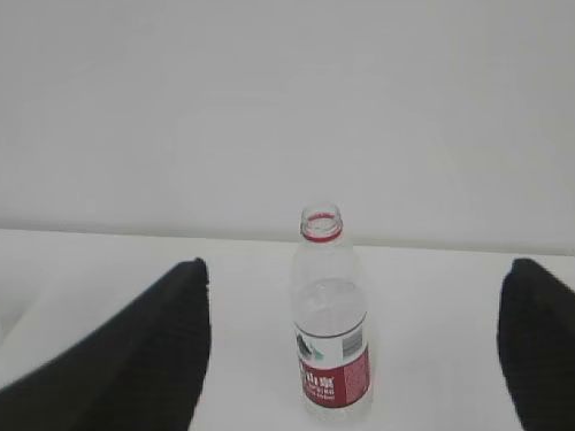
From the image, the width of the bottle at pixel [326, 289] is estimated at 5.8 cm.
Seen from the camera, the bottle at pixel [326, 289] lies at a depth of 43.7 cm.
